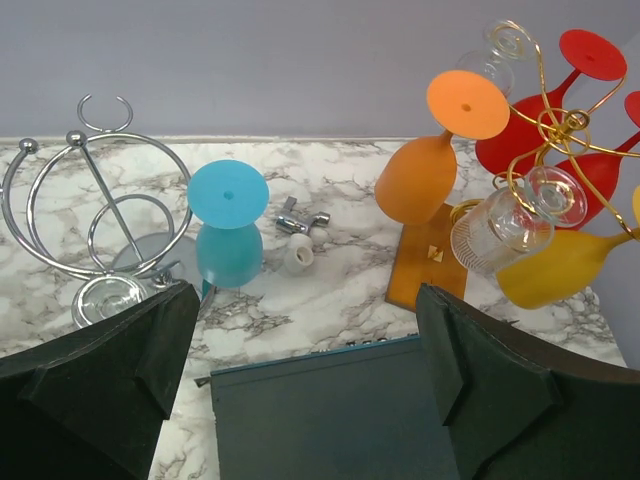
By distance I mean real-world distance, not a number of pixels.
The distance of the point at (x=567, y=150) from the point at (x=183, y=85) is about 0.518 m.
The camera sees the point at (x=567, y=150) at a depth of 0.375 m.
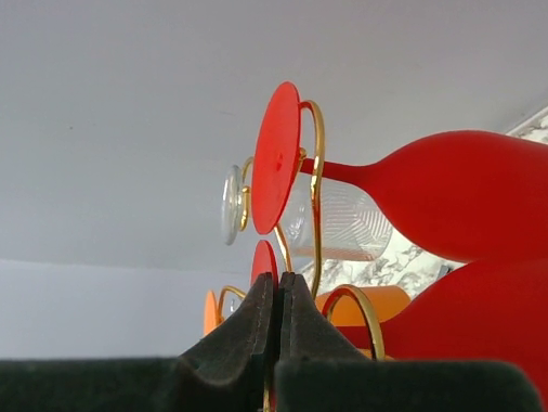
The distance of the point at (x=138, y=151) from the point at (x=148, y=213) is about 0.210 m.
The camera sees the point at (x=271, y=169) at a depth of 0.220 m.
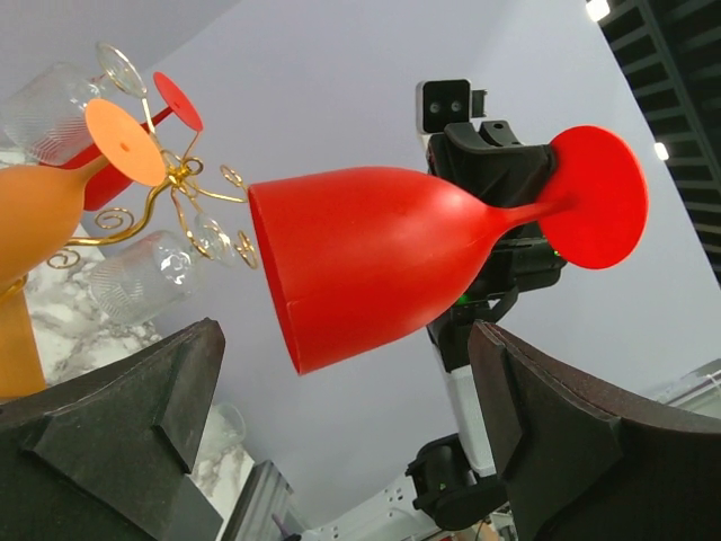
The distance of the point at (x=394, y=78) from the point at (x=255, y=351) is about 0.567 m.
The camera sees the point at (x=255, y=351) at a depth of 0.871 m.
